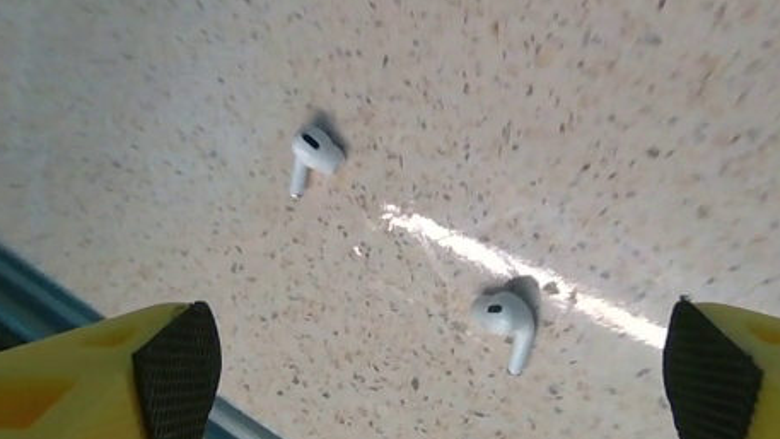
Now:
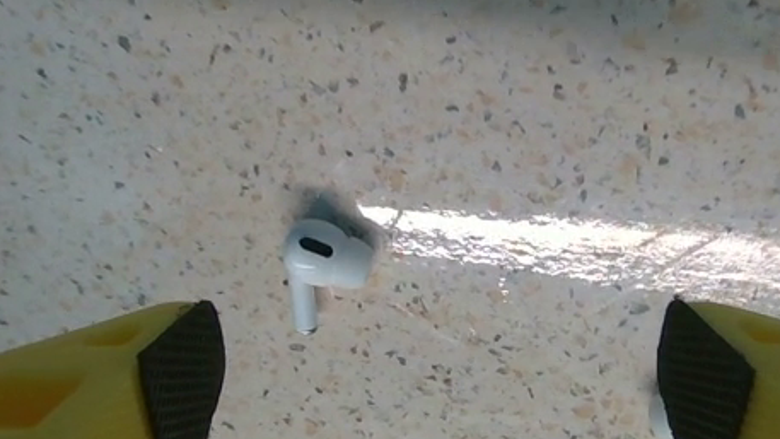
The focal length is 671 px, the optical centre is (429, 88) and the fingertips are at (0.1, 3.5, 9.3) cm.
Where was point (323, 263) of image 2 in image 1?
[312, 152]
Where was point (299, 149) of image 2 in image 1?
[321, 85]
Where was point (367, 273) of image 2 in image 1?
[336, 168]
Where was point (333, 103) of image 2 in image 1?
[345, 63]
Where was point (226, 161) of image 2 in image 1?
[280, 81]
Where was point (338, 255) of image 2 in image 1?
[322, 150]
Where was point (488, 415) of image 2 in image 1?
[385, 285]
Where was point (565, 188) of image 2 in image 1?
[458, 149]
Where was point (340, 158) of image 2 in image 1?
[341, 97]
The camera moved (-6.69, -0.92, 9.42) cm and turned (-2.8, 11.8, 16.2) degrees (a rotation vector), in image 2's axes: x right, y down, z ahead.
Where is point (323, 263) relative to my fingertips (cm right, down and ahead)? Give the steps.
Match in image 1: (312, 152)
Lens distortion: small
Without the rotation = (312, 152) rotated by (2.8, -11.8, -16.2) degrees = (185, 174)
Parallax in x = 185 − 323 = -138 px
Pixels from centre = 185 − 429 = -244 px
Depth = (focal length × move right − pixels from centre × move ahead) / parallax = (671 × (-6.69) − (-244) × 9.42) / (-138) = (-4488.99 − (-2298.48)) / (-138) = -2190.51 / (-138) = 15.9 cm
Right of the camera = (x − centre x) × depth / focal length = (323 − 429) × 15.9 / 671 = -2.5 cm
Down from the camera = (y − centre y) × depth / focal length = (263 − 88) × 15.9 / 671 = 4.1 cm
From the fingertips = (right, down, depth) − fingertips = (-2.5, 4.1, 15.9) − (0.1, 3.5, 9.3) = (-2.6, 0.6, 6.6) cm
Between the fingers? no
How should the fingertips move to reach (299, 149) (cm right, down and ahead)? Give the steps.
Match in image 1: (321, 85)
Lens distortion: small
Without the rotation = (321, 85) rotated by (2.8, -11.8, -16.2) degrees = (173, 104)
Parallax in x = 173 − 299 = -126 px
Pixels from centre = 173 − 429 = -256 px
Depth = (focal length × move right − pixels from centre × move ahead) / parallax = (671 × (-6.69) − (-256) × 9.42) / (-126) = (-4488.99 − (-2411.52)) / (-126) = -2077.47 / (-126) = 16.5 cm
Right of the camera = (x − centre x) × depth / focal length = (299 − 429) × 16.5 / 671 = -3.2 cm
Down from the camera = (y − centre y) × depth / focal length = (149 − 88) × 16.5 / 671 = 1.5 cm
From the fingertips = (right, down, depth) − fingertips = (-3.2, 1.5, 16.5) − (0.1, 3.5, 9.3) = (-3.3, -2.0, 7.2) cm
Between the fingers? no
